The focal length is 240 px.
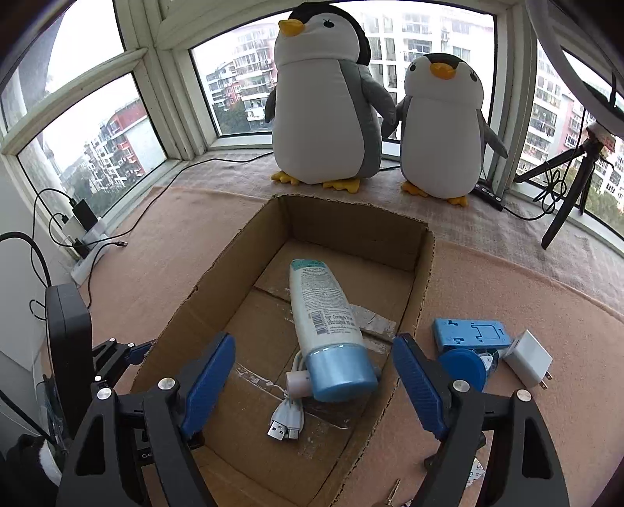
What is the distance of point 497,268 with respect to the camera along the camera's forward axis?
221mm

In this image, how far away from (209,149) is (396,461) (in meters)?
0.72

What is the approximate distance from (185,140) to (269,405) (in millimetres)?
645

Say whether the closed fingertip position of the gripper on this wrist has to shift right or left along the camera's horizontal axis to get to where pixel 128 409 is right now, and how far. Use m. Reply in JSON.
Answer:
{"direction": "left", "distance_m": 0.063}

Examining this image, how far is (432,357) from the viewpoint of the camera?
7.15 inches

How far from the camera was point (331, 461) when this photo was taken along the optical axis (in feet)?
0.45

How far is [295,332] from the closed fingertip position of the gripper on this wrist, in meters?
0.09

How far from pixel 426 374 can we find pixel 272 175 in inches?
15.29

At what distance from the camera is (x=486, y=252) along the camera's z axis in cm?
24.1

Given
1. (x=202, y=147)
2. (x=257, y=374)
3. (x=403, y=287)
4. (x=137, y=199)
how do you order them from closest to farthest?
(x=257, y=374)
(x=403, y=287)
(x=137, y=199)
(x=202, y=147)

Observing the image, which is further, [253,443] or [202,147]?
[202,147]

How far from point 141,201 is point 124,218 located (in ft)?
0.20

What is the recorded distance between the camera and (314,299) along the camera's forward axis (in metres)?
0.18

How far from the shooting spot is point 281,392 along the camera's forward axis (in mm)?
181

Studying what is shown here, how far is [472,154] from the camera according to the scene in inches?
9.13

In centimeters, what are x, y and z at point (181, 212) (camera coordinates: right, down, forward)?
(-24.2, -10.6, 38.4)

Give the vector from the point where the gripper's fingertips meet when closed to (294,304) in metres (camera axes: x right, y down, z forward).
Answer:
(-0.017, -0.009, 0.066)

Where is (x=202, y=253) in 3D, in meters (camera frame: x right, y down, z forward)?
(-0.151, -0.024, 0.304)

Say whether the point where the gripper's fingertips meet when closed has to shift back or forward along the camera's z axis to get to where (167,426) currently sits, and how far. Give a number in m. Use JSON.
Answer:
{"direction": "back", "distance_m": 0.081}

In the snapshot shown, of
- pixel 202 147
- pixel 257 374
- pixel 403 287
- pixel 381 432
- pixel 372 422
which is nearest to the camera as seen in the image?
pixel 372 422

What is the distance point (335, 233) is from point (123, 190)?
576mm

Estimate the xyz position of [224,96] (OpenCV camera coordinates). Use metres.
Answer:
(-0.220, -0.431, 0.447)

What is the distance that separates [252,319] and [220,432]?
11.5 centimetres

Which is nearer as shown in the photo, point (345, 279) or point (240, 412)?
point (240, 412)

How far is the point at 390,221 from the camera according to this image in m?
0.21

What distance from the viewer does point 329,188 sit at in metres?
0.35

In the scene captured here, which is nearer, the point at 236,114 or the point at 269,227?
the point at 269,227
